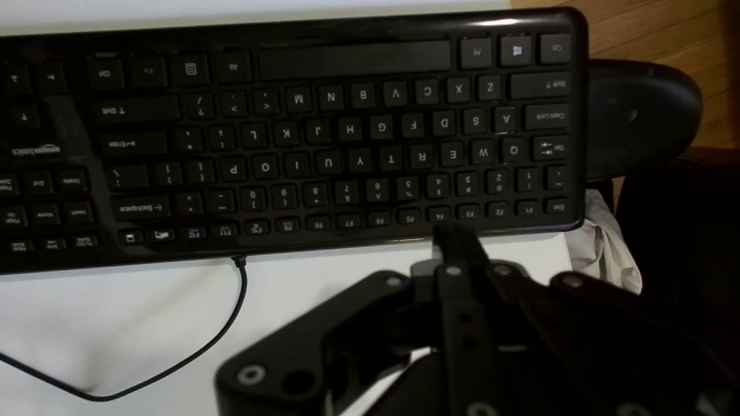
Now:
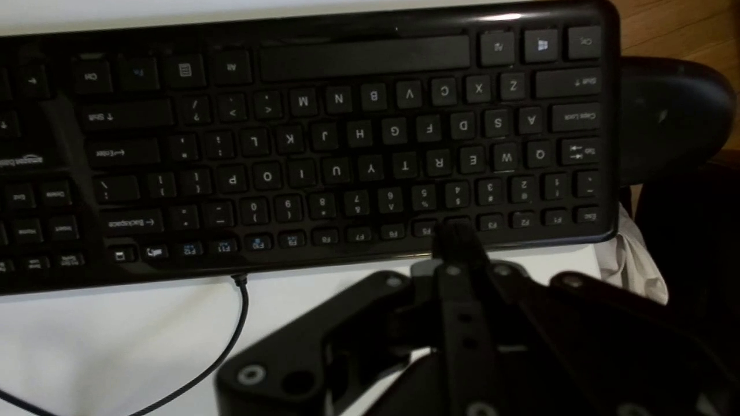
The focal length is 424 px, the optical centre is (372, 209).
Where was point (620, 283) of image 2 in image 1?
[598, 273]
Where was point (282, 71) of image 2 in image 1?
[280, 71]
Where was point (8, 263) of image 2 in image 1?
[28, 243]
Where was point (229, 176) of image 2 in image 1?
[230, 166]
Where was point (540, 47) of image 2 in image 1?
[515, 52]
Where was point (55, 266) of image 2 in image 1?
[71, 247]
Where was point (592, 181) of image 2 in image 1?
[561, 175]
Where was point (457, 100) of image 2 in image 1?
[439, 100]
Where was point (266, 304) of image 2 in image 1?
[263, 284]
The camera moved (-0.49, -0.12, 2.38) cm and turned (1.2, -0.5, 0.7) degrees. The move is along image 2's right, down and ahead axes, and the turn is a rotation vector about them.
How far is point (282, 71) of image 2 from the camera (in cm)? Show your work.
Match in image 1: (280, 71)
Lens distortion: small
Without the rotation = (280, 71) rotated by (-1.2, 0.5, -0.7) degrees = (283, 82)
Disparity in y = 82 − 71 = 11 px
Pixels from centre = 82 − 209 = -127 px
Depth = (focal length × move down − pixels from centre × move ahead) / disparity = (424 × (-0.12) − (-127) × 2.38) / 11 = (-50.88 − (-302.26)) / 11 = 251.38 / 11 = 22.9 cm
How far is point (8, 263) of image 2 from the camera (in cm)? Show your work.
Match in image 1: (28, 243)
Lens distortion: small
Without the rotation = (28, 243) rotated by (-1.2, 0.5, -0.7) degrees = (34, 256)
Disparity in x = 34 − 8 = 26 px
Pixels from centre = 34 − 372 = -338 px
Depth = (focal length × move right − pixels from centre × move ahead) / disparity = (424 × (-0.49) − (-338) × 2.38) / 26 = (-207.76 − (-804.44)) / 26 = 596.68 / 26 = 22.9 cm
